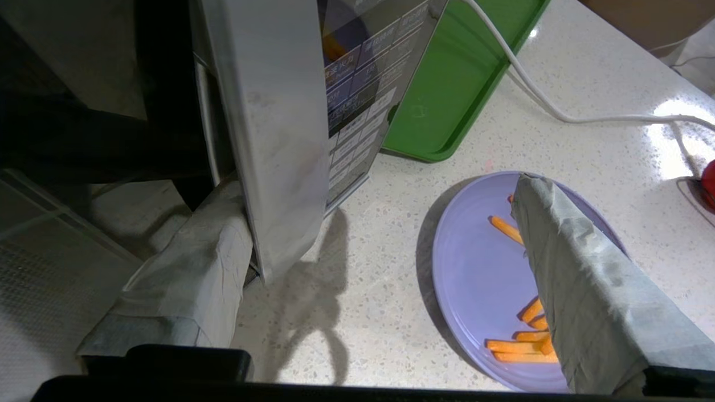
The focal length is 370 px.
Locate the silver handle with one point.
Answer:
[208, 120]

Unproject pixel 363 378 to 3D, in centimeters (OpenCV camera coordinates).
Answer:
(0.4, 13.4, 27.6)

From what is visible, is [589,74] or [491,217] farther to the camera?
[589,74]

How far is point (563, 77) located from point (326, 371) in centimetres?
41.1

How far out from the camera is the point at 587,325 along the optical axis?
3.39 inches

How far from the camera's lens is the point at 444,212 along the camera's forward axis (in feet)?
1.027

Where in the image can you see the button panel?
(362, 92)

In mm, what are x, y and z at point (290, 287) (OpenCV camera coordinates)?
(-54, 69, 293)

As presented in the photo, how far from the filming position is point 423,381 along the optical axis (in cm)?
28.4

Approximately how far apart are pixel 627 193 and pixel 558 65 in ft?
0.549

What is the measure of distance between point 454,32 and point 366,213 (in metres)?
0.245

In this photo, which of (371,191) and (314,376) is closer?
(314,376)

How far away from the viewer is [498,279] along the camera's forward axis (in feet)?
1.064

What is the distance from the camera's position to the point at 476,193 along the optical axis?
336mm

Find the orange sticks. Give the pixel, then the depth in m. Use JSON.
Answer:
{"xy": [507, 228], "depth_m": 0.338}

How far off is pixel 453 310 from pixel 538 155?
0.640ft

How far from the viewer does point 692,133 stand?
434 millimetres

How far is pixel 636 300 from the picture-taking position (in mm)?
81

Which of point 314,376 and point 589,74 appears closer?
point 314,376

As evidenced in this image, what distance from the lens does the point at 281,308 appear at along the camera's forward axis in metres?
0.285

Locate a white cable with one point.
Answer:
[554, 110]
